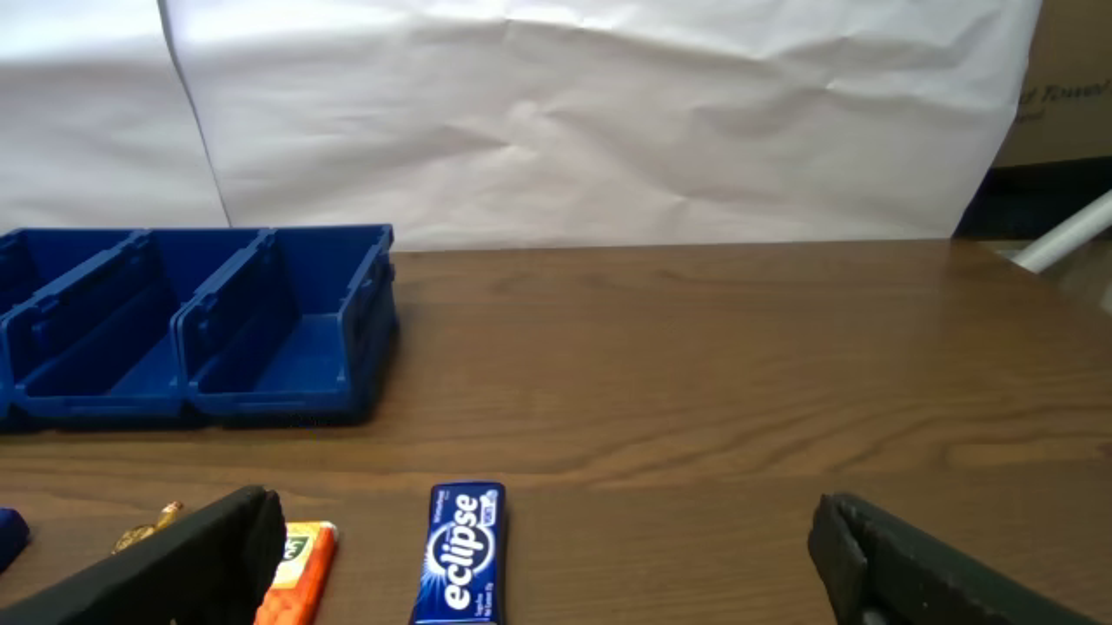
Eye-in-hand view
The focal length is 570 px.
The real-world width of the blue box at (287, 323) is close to 14.4 centimeters.
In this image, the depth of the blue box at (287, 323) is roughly 46.1 centimeters.
